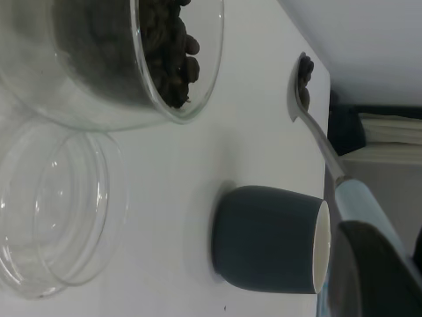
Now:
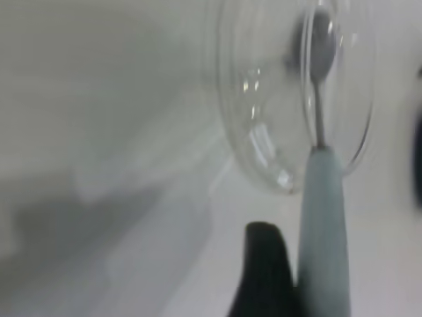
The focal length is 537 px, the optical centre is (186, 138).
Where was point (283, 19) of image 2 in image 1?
[56, 161]
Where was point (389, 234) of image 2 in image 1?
[180, 302]
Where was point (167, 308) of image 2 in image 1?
out of view
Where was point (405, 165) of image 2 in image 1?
[201, 242]
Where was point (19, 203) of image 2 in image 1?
out of view
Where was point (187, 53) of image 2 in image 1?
out of view
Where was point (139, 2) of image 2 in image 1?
out of view
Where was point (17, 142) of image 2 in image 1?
out of view
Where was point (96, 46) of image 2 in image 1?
out of view
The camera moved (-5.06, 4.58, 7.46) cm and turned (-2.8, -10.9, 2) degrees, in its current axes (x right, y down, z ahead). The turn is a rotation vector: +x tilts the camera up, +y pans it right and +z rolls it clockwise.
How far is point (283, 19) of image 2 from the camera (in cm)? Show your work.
Match in image 1: (56, 161)
Lens distortion: small
With the camera's turn undone = (56, 161) rotated by (2.8, 10.9, -2) degrees = (161, 137)
Disparity in x = 161 − 283 = -122 px
Pixels from centre = 161 − 186 = -25 px
Depth = (focal length × move right − pixels from centre × move ahead) ÷ disparity = (537 × (-5.06) − (-25) × 7.46) ÷ (-122) = (-2717.22 − (-186.5)) ÷ (-122) = -2530.72 ÷ (-122) = 20.7 cm
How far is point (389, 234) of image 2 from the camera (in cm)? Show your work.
Match in image 1: (180, 302)
Lens distortion: small
With the camera's turn undone = (180, 302) rotated by (2.8, 10.9, -2) degrees = (288, 274)
Disparity in x = 288 − 389 = -101 px
Pixels from centre = 288 − 186 = 102 px
Depth = (focal length × move right − pixels from centre × move ahead) ÷ disparity = (537 × (-5.06) − 102 × 7.46) ÷ (-101) = (-2717.22 − 760.92) ÷ (-101) = -3478.14 ÷ (-101) = 34.4 cm
